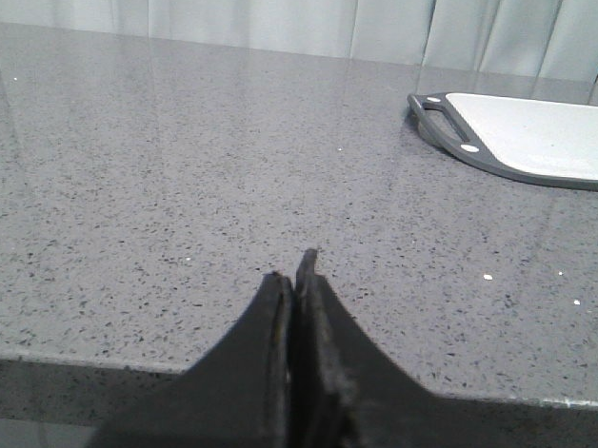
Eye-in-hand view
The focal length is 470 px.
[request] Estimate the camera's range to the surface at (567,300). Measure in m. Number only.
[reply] 0.241
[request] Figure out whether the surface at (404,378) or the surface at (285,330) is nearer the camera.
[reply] surface at (404,378)
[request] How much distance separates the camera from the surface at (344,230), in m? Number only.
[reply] 0.278
